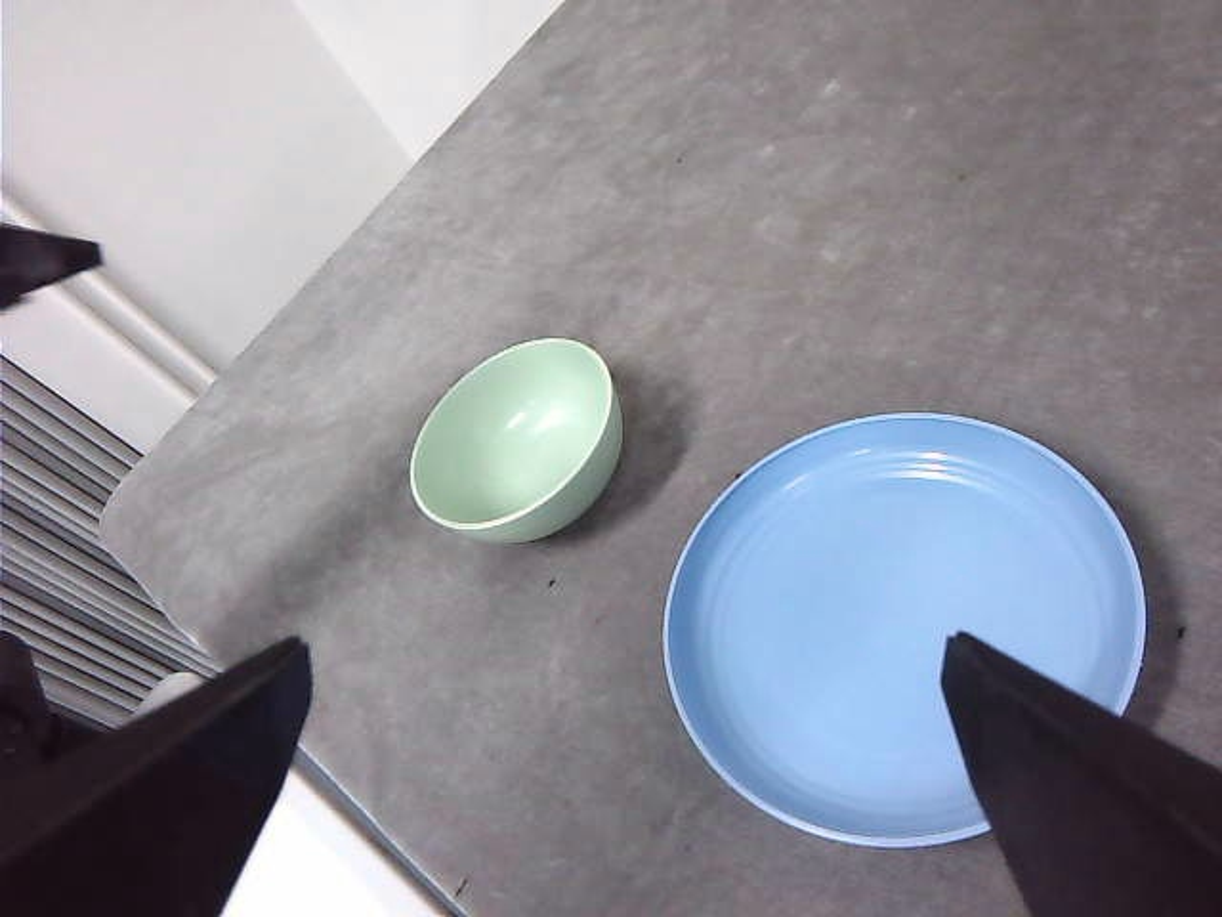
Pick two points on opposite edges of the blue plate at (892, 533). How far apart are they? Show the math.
Physical size ≈ 19.5 cm
Edges: (724, 777), (1073, 468)
Apparent size = √((1073 − 724)² + (777 − 468)²) = 466 px
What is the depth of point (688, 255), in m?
0.604
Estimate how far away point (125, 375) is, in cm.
136.9
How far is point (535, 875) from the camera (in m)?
0.392
